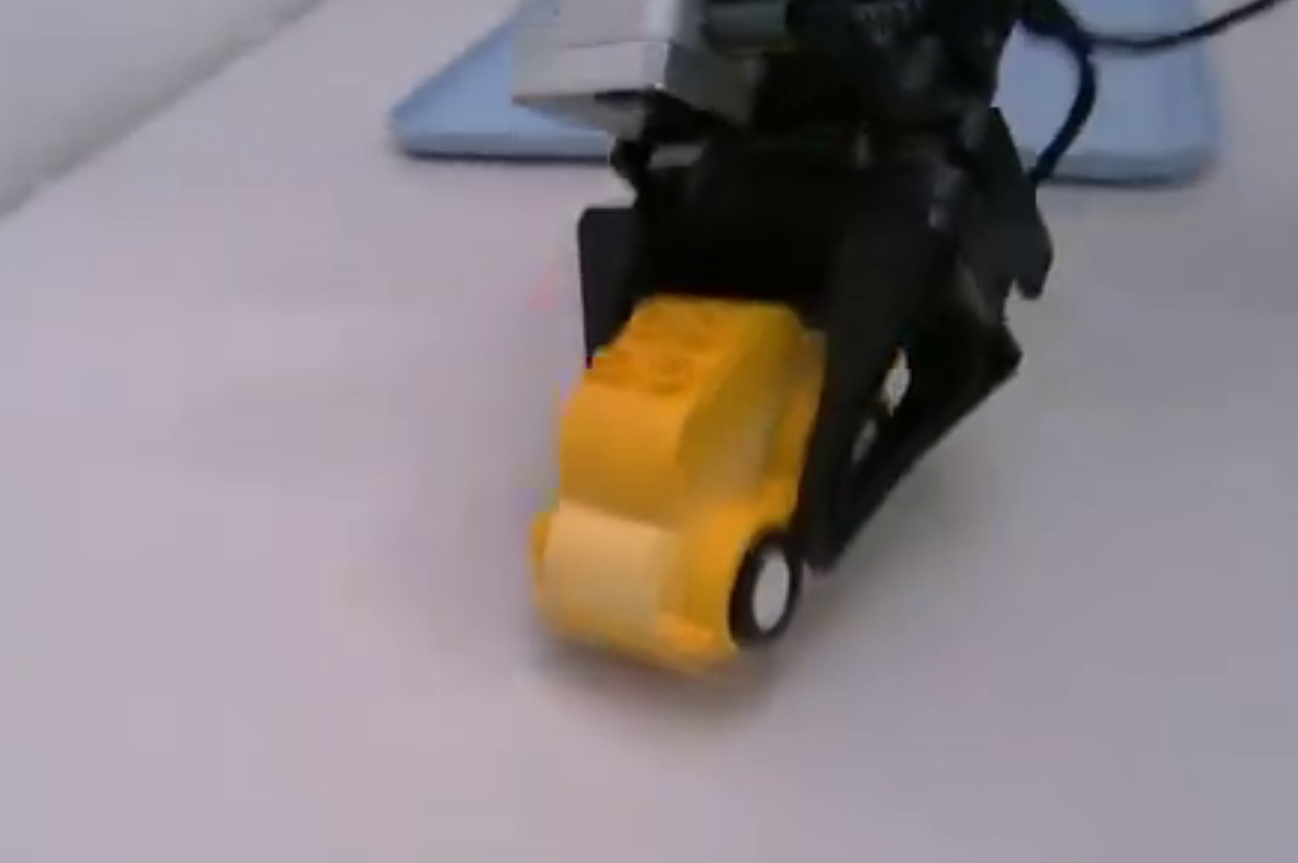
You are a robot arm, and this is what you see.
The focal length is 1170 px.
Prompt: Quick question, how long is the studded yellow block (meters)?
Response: It measures roughly 0.086 m.

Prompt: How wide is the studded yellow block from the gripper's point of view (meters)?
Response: I'd put it at 0.054 m.

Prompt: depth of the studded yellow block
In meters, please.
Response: It's 0.254 m away.

